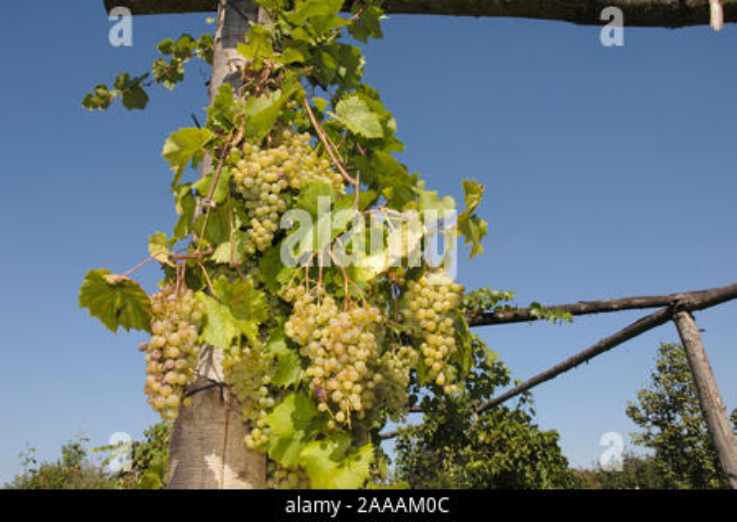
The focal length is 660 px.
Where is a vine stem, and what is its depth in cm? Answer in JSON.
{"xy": [213, 187], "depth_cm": 121.1}
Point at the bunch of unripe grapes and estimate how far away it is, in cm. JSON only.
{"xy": [338, 352], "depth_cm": 101.8}
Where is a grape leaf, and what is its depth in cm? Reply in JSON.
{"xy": [472, 220], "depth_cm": 122.4}
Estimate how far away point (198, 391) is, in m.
1.171
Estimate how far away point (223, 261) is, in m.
1.229
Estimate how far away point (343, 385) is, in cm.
102.3
